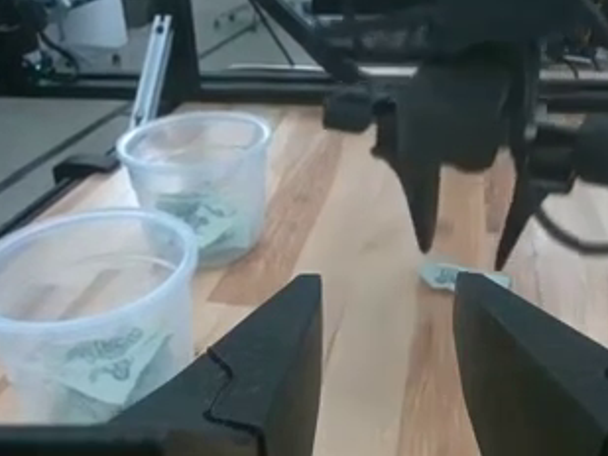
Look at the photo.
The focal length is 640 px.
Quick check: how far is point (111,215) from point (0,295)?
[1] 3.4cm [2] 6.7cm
2
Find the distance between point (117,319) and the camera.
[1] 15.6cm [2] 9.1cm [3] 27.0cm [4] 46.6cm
3
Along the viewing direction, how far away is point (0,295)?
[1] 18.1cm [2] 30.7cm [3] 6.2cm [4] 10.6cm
2
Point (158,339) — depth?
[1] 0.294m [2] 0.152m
1
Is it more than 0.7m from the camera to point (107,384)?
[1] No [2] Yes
1
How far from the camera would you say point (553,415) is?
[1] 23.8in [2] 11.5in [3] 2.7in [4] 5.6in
3
